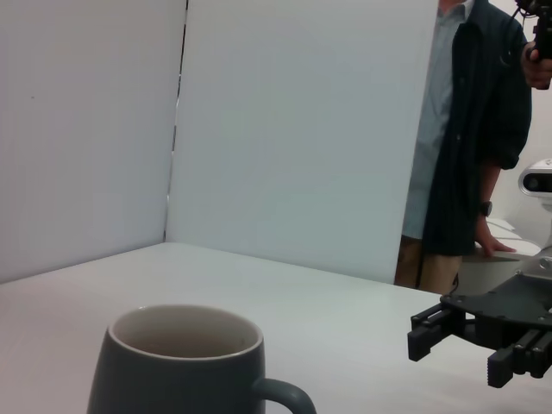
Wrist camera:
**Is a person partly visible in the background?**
Yes, a person is partly visible.

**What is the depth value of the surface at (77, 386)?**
0.381 meters

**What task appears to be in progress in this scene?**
A robotic gripper appears to be set up to handle the dark mug on the table, although the exact task is not clear.

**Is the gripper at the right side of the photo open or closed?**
The gripper is open, with a gap between its two black fingers.

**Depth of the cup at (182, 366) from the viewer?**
0.234 meters

